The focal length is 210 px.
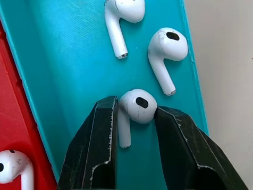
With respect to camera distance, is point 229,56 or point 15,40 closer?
point 15,40

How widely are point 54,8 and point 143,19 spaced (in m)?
0.042

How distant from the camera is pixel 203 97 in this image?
0.113 m

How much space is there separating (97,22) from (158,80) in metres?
0.040

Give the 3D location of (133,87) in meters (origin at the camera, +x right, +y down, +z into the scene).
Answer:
(0.004, -0.004, 0.106)

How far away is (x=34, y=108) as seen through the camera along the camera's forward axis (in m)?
0.083

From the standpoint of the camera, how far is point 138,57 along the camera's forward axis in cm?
10.4

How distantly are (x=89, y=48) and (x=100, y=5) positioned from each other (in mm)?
21

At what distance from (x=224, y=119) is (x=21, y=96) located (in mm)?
104

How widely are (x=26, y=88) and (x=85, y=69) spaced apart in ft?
0.098

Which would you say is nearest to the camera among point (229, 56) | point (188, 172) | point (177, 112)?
point (188, 172)

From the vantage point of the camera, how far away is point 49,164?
0.102m

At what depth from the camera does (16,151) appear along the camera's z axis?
102 mm

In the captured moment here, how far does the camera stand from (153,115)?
99 millimetres

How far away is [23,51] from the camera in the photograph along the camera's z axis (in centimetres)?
8.2

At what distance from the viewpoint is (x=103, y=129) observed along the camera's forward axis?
6.8 cm

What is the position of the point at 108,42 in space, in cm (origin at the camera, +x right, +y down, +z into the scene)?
(-0.8, -2.5, 10.1)

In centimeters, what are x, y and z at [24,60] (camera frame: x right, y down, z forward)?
(-4.0, -1.4, 8.2)

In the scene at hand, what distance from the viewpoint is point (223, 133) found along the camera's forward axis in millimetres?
120

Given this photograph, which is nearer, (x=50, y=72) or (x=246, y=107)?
(x=50, y=72)

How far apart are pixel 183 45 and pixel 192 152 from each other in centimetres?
5.3

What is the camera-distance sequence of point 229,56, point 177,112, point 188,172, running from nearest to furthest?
point 188,172 < point 177,112 < point 229,56
